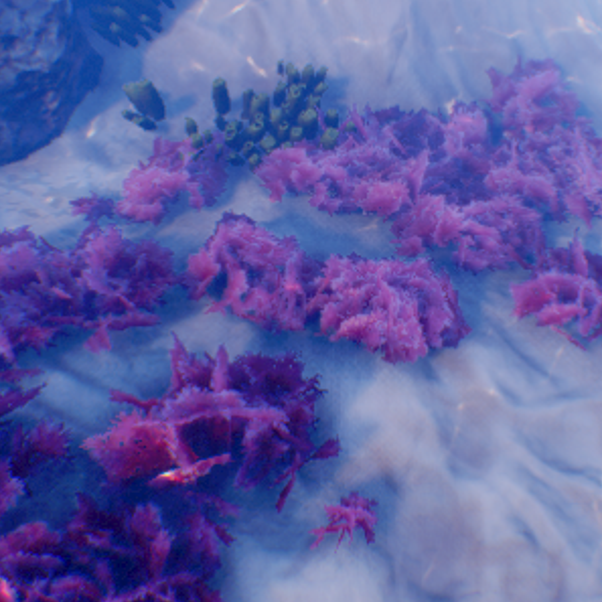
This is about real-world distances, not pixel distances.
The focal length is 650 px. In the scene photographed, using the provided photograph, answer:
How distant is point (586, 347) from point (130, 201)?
470 centimetres

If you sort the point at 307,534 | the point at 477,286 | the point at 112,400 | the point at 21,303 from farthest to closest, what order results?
1. the point at 477,286
2. the point at 21,303
3. the point at 112,400
4. the point at 307,534

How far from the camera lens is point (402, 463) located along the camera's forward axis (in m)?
4.96

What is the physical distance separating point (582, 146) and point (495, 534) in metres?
5.06

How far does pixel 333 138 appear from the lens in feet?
24.3

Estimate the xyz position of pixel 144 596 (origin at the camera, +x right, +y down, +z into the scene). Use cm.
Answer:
(-78, 151, 372)

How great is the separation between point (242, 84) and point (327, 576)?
19.3 feet

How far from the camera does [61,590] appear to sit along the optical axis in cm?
368

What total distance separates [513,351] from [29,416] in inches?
156

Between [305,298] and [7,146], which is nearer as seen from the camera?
[305,298]

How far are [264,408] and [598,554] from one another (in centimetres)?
252

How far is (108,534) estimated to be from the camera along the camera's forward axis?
13.2 feet

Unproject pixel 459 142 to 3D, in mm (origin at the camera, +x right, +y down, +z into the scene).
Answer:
(1956, -1956, 7616)

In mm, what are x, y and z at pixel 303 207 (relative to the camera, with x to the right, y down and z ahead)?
(51, -1090, 7322)

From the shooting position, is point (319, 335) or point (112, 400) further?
point (319, 335)

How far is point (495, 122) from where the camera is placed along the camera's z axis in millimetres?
8481

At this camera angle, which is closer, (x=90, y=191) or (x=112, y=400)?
(x=112, y=400)

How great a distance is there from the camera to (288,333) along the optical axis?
5.88 m

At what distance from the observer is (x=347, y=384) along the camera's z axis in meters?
5.48

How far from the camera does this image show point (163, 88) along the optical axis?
817 centimetres

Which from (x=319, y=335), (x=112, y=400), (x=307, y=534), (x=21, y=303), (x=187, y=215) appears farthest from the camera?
(x=187, y=215)

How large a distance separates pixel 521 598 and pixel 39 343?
12.8 feet

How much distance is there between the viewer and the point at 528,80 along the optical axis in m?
8.09
